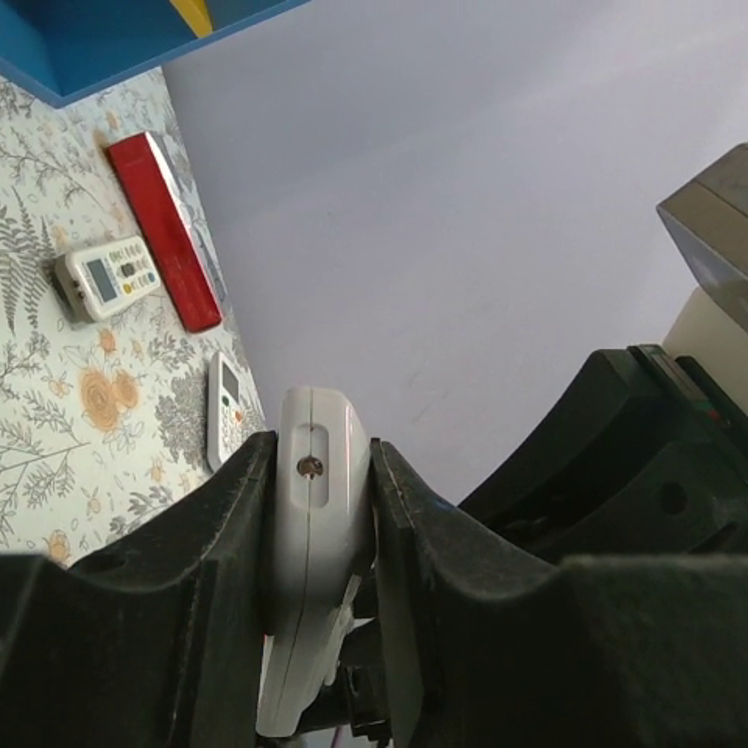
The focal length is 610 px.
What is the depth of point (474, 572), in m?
0.072
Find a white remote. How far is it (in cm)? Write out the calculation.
Pixel: (108, 276)
Edge pixels: (93, 248), (123, 308)
Size in the image = √((123 − 93)² + (308 − 248)²) = 67 px
True size ≈ 4.6 cm
Distance = focal length × true size ÷ size in the image = 610 × 4.6 ÷ 67 = 41.9 cm
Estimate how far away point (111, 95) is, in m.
0.611
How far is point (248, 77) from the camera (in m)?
0.836
